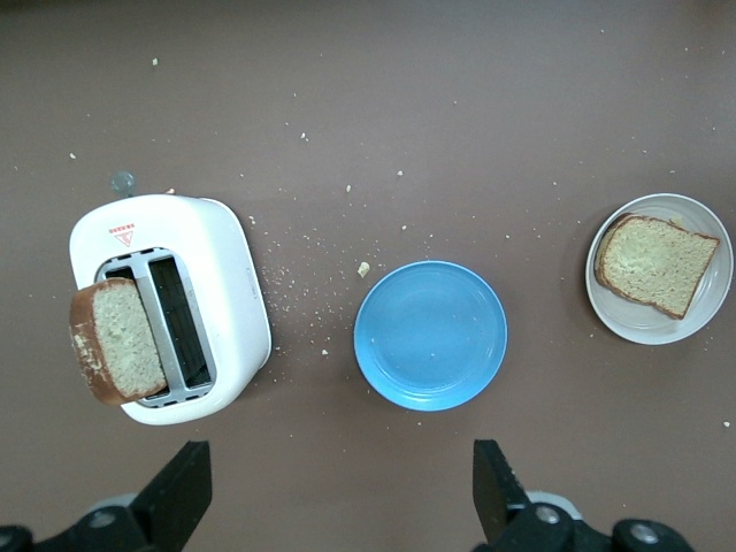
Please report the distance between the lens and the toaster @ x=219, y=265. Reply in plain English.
The z-distance from the camera to the toaster @ x=219, y=265 is 17.1 inches.
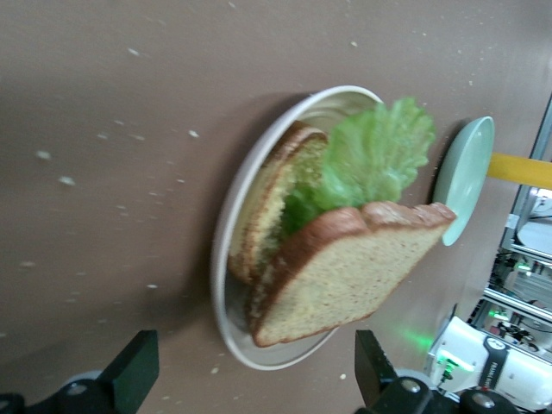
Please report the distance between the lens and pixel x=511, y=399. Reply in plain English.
The z-distance from the camera to pixel x=511, y=399 is 31.4 inches.
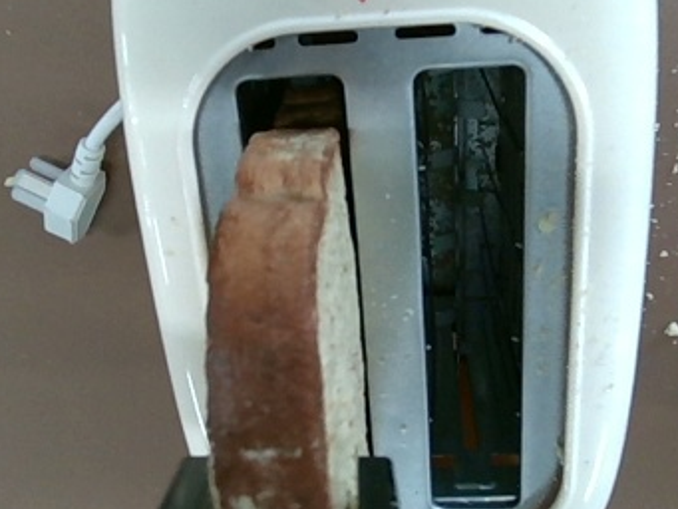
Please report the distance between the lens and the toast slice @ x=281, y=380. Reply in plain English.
The z-distance from the camera to the toast slice @ x=281, y=380 is 4.6 inches.
